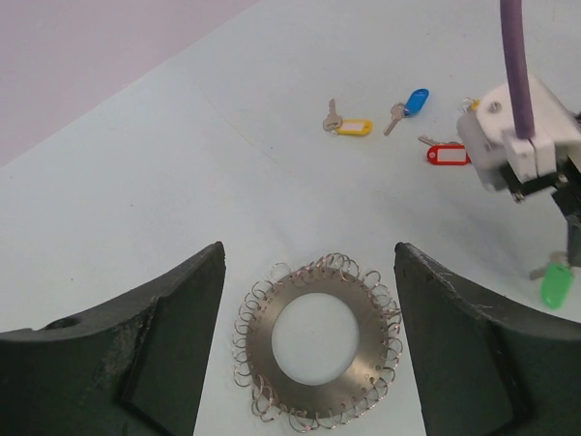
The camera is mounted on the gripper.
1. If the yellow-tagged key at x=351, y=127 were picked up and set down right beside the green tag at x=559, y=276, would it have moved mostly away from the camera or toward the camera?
toward the camera
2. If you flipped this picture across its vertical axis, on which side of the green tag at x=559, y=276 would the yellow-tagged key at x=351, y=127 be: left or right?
right
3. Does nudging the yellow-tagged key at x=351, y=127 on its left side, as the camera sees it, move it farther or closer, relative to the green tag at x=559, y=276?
closer
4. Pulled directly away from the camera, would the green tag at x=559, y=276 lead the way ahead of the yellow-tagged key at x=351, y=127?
no
